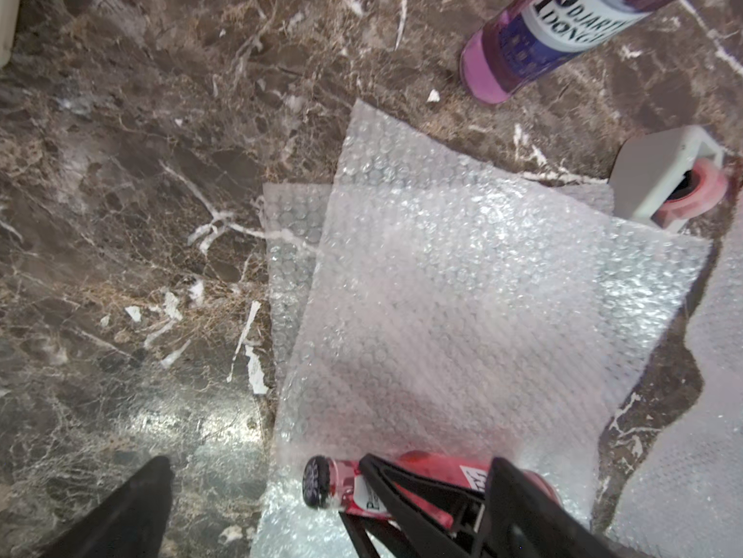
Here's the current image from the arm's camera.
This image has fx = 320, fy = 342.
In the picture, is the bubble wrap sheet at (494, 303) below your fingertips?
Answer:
No.
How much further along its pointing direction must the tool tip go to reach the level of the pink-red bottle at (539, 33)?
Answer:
Approx. 17.6 cm.
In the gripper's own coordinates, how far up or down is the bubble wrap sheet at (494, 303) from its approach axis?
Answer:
Down by 4.9 cm.
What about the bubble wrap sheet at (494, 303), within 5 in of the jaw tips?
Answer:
No
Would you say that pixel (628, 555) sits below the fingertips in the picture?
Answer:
Yes.
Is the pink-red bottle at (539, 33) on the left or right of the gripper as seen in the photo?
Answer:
right
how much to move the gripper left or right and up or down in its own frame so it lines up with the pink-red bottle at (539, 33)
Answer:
Right by 12.7 cm / up by 12.9 cm.
